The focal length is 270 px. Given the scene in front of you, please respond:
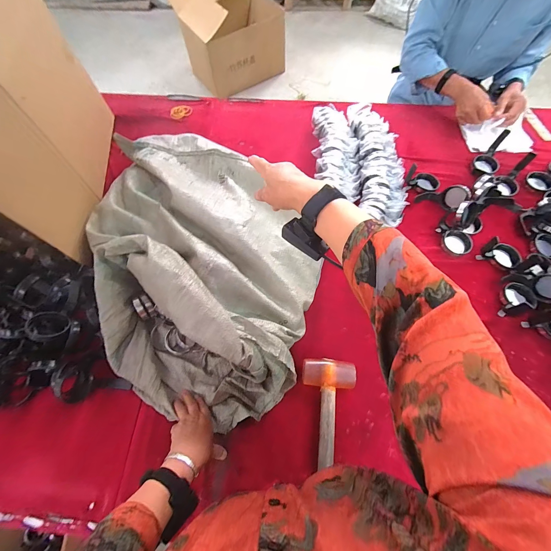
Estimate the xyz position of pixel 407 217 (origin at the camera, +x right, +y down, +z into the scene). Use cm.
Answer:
(37.5, -16.5, 75.7)

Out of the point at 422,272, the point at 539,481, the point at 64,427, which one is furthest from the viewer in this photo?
the point at 64,427

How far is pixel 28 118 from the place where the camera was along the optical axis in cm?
54.7

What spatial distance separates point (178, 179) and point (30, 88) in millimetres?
330

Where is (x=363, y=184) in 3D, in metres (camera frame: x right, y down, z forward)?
(0.259, -0.269, 0.782)

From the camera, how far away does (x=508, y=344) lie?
0.62m

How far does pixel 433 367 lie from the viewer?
0.20 meters

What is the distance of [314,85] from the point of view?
2.27 metres

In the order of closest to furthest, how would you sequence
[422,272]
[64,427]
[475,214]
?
[422,272] < [64,427] < [475,214]

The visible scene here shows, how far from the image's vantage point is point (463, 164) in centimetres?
84.8

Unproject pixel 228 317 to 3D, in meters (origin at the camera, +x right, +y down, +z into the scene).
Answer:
(-0.088, 0.079, 0.501)

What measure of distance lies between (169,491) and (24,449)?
16.33 inches

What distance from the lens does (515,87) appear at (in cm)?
88.2

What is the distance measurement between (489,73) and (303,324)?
3.981ft

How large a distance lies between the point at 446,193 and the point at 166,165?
80.4cm

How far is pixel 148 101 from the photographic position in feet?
3.23

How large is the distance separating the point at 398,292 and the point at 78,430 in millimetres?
709

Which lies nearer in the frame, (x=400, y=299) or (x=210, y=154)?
(x=400, y=299)

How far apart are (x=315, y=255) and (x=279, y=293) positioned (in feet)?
0.76

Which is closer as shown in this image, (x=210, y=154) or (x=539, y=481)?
(x=539, y=481)

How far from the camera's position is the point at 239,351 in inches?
18.66

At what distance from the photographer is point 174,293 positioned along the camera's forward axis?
497 mm

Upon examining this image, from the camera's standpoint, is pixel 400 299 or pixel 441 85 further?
pixel 441 85
